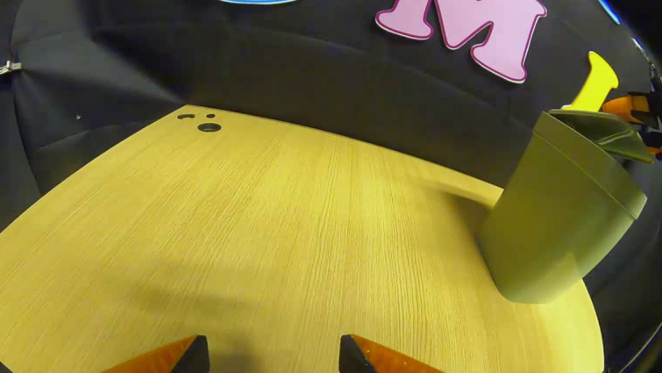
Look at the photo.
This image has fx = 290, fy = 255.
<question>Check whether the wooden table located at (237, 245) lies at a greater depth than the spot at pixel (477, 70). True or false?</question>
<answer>false</answer>
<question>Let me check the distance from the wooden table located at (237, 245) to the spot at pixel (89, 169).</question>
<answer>roughly 312 mm</answer>
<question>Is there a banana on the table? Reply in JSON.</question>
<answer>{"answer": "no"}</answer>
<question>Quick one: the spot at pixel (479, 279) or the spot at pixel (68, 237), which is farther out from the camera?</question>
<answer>the spot at pixel (479, 279)</answer>
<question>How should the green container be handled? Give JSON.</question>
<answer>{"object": "green container", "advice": "Grip the body gently and keep it upright, taking care not to catch the tilted lid."}</answer>
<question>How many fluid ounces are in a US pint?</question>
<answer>There are 16 US fluid ounces in a US pint.</answer>
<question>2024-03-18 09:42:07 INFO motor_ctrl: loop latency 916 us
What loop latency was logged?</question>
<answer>916 us</answer>
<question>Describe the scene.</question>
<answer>A light wood-grain table stands in front of a dark backdrop decorated with cut-out shapes, including a pink letter M. An olive-green container with a lid sits at the right side of the table. Orange and black gripper fingers show at the bottom edge.</answer>
